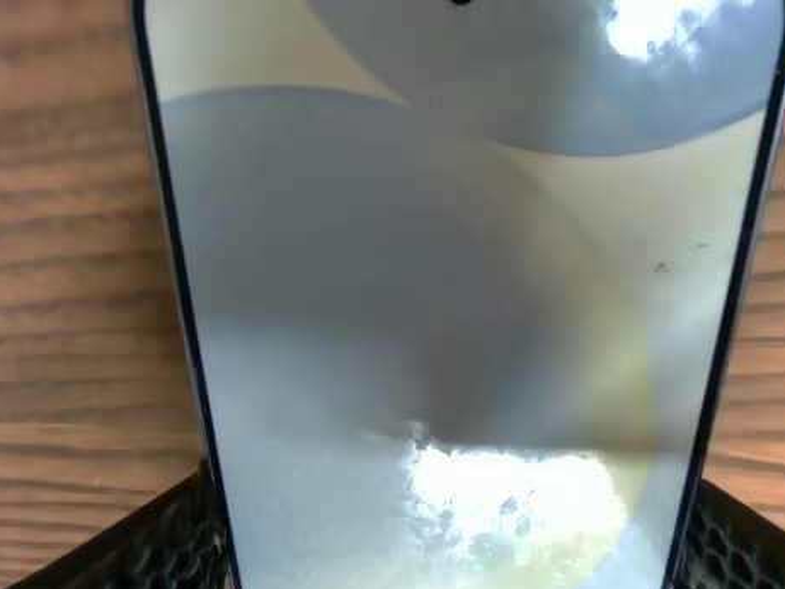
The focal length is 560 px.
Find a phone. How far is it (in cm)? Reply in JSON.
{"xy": [465, 172], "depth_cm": 6.5}
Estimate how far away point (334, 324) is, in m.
0.073
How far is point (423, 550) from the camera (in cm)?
8.6
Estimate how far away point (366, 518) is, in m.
0.084
